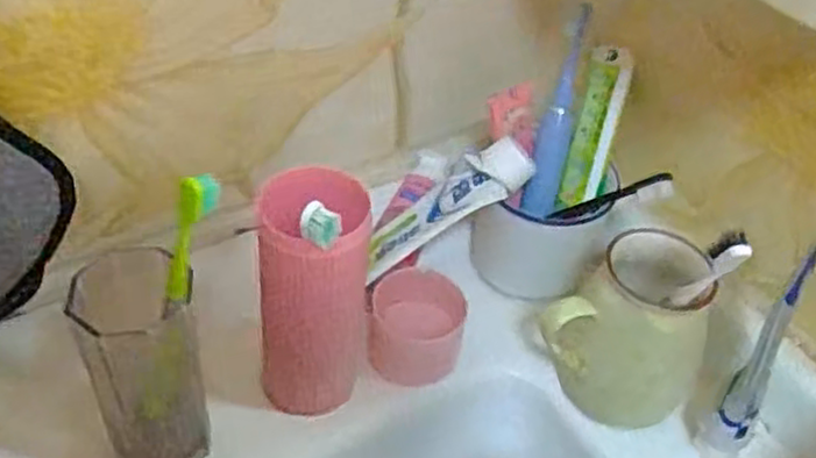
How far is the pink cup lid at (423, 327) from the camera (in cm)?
56.1
